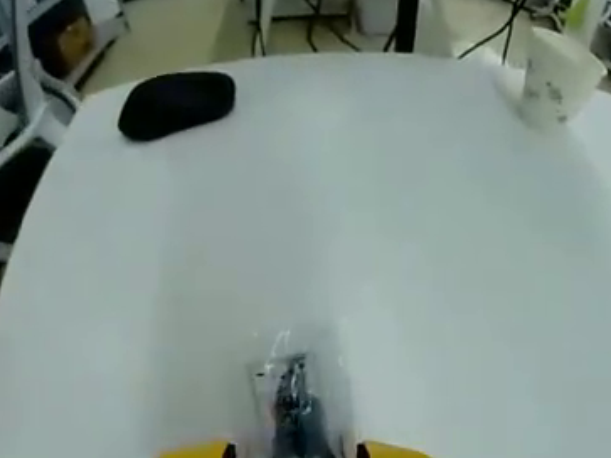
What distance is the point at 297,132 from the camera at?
0.259 m.

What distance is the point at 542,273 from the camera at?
0.184 m.

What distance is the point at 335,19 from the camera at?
2.286 m.

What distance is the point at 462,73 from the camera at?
0.321 m.

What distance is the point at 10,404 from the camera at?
0.141 m.

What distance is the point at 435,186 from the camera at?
0.224 m.

